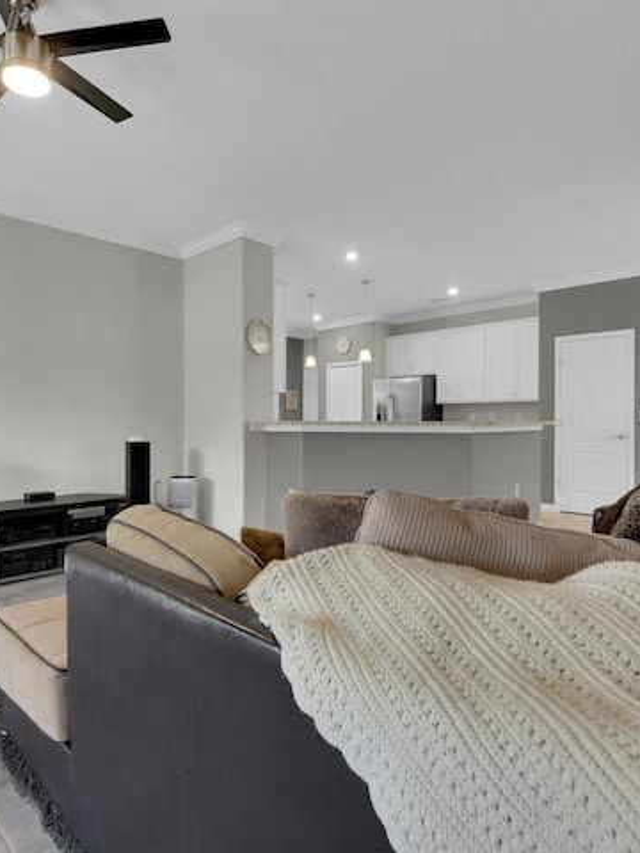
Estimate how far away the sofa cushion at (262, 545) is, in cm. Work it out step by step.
Endpoints: (240, 542), (284, 542)
Actual size ≈ 15.1 cm
Size in pixels = 284 - 240 = 44 px
Focal length ≈ 550 px
Distance from the camera = focal length * actual size / size in pixels = 550 * 15.1 / 44 = 188.8 cm
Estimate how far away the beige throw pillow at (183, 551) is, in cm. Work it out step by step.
Endpoints: (112, 517), (254, 577)
Actual size ≈ 31.4 cm
Size in pixels = sqrt((254 - 112)^2 + (577 - 517)^2) = 154 px
Distance from the camera = focal length * actual size / size in pixels = 550 * 31.4 / 154 = 112.1 cm
